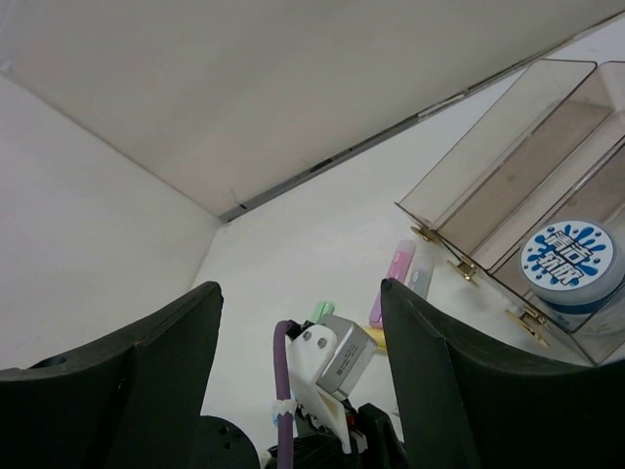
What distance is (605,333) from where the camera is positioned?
0.264 metres

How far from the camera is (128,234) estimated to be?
0.878 m

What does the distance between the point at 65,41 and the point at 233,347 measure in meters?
0.644

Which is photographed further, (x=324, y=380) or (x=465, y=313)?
(x=465, y=313)

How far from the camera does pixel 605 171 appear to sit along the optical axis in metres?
0.307

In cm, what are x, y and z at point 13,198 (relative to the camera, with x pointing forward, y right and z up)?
(73.8, -58.3, 7.5)

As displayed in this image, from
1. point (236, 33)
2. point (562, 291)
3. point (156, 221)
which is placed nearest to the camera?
point (562, 291)

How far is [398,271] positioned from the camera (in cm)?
46.4

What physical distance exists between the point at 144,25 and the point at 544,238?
2.299ft

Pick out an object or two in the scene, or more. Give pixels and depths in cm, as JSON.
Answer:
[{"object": "tray", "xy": [527, 166], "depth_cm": 38.6}]

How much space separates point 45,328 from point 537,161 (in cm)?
84.3

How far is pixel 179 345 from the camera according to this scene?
10.2cm

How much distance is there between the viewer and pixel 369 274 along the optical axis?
1.682 ft

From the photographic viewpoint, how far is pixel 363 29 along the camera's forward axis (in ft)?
1.948

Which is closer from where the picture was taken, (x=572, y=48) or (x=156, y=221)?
(x=572, y=48)

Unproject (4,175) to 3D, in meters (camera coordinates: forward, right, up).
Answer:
(0.739, -0.600, 0.120)

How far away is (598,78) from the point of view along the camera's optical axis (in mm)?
363

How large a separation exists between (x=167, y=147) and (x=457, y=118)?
0.634 m
